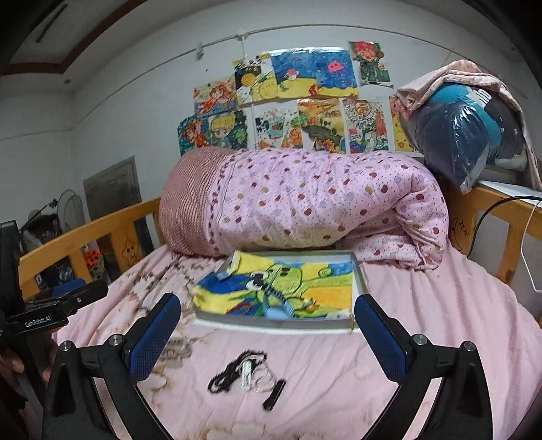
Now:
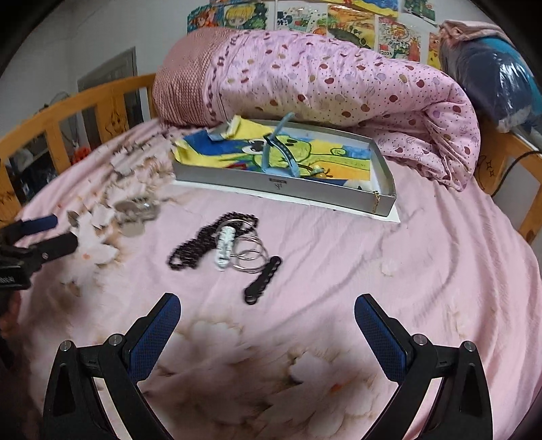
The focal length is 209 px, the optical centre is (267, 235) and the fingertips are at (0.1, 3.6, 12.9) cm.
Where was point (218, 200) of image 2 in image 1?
[235, 339]
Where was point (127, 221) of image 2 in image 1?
[169, 358]
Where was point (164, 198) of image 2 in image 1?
[193, 338]
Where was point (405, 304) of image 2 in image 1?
[376, 394]
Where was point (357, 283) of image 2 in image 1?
[338, 388]
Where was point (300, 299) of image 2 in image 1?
[300, 404]
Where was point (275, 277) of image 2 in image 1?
[282, 393]
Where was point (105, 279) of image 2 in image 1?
[162, 400]
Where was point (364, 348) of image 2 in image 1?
[344, 426]
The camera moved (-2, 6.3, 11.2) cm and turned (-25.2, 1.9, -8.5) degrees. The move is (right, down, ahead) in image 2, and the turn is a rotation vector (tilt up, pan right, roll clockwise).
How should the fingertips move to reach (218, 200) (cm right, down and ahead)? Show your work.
Match in image 1: (235, 339)
Lens distortion: too large to triangulate
Depth ≈ 27.8 cm
Right of the camera ≈ -6.7 cm
Down from the camera ≈ -4.9 cm
From the fingertips = (right, down, depth) − fingertips = (-6.7, -4.9, 27.8) − (0.1, 3.6, 12.9) = (-6.8, -8.5, 14.9) cm
If I closed now, would that point be between the fingertips? no
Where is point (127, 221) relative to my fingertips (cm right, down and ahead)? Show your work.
Match in image 1: (169, 358)
Lens distortion: too large to triangulate
Depth ≈ 23.9 cm
Right of the camera ≈ -19.1 cm
Down from the camera ≈ -1.9 cm
From the fingertips = (right, down, depth) − fingertips = (-19.1, -1.9, 23.9) − (0.1, 3.6, 12.9) = (-19.2, -5.5, 11.0) cm
If I closed now, would that point be between the fingertips? no
